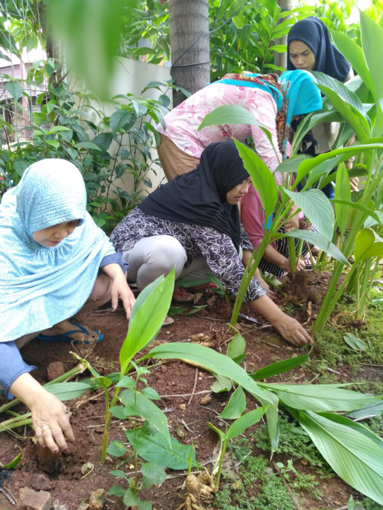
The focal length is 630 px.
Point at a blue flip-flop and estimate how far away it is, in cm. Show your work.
Pixel: (68, 336)
Edges: (37, 338), (102, 334)
Apparent size = √((102 − 37)² + (338 − 334)²) = 65 px
True size ≈ 22.8 cm
Depth = focal length × true size / apparent size = 630 × 22.8 / 65 = 221.0 cm
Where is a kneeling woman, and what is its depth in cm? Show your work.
Pixel: (198, 232)
Edges: (158, 188), (300, 343)
Apparent size = √((300 − 158)² + (343 − 188)²) = 210 px
True size ≈ 80.7 cm
Depth = focal length × true size / apparent size = 630 × 80.7 / 210 = 242.1 cm
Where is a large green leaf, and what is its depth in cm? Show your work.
Pixel: (209, 364)
Edges: (157, 345), (272, 403)
Apparent size = √((272 − 157)² + (403 − 345)²) = 129 px
True size ≈ 31.1 cm
Depth = focal length × true size / apparent size = 630 × 31.1 / 129 = 151.9 cm
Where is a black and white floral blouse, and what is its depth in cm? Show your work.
Pixel: (192, 247)
Edges: (123, 220), (265, 291)
Apparent size = √((265 − 123)² + (291 − 220)²) = 159 px
True size ≈ 60.8 cm
Depth = focal length × true size / apparent size = 630 × 60.8 / 159 = 240.9 cm
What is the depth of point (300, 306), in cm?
253.1
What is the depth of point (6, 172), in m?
2.503
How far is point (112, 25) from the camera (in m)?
1.034
